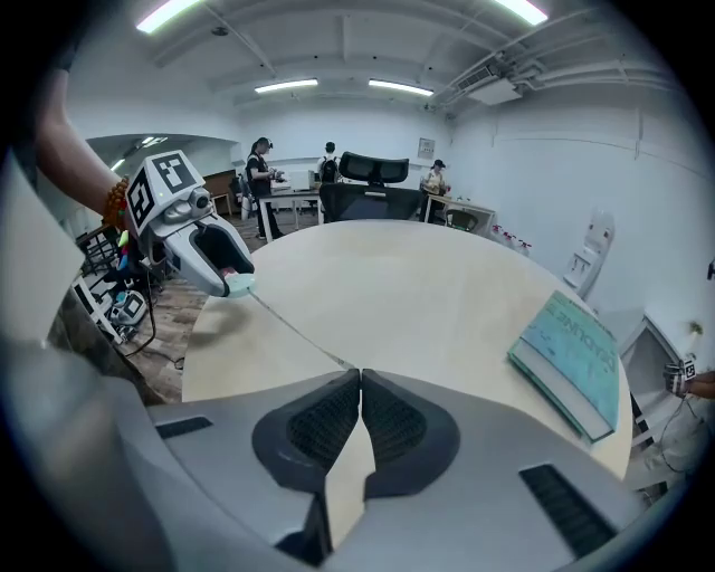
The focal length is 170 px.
Of point (409, 372) and point (461, 205), nearest the camera position is point (409, 372).
Point (493, 314) is at a depth of 0.247 metres.
In the real scene, point (493, 314) and point (461, 205) are separated by 2.972 metres, point to point.
Comparing point (458, 207) with point (457, 230), the nearer to the camera is point (457, 230).
From the lens, point (216, 228) is about 0.188 metres away.
Looking through the camera, point (431, 267) is about 0.376 metres away.
The vector from point (409, 372) to point (457, 230) has a length of 0.776 metres.
